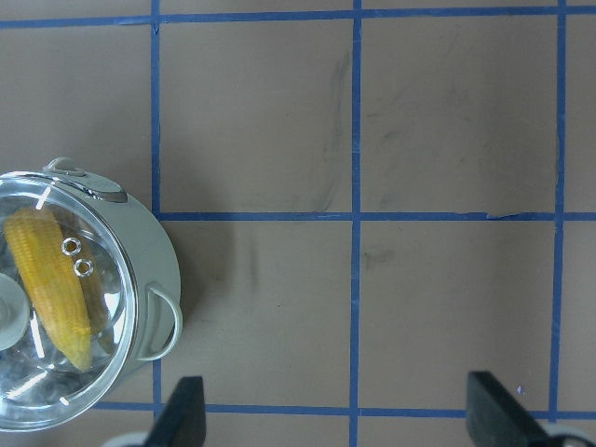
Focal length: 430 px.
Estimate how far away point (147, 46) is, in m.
0.519
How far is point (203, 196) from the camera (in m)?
0.524
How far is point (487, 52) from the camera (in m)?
0.500
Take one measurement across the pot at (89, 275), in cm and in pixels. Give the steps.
Actual size ~ 22.6 cm
Edges: (90, 173), (90, 406)
Size in the image = 406 - 173 = 233 px
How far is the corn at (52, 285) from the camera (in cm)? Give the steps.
Actual size ~ 17.8 cm
Edges: (23, 209), (84, 369)
Size in the image = sqrt((84 - 23)**2 + (369 - 209)**2) = 171 px
Depth = focal length * actual size / size in the image = 430 * 17.8 / 171 = 44.8 cm
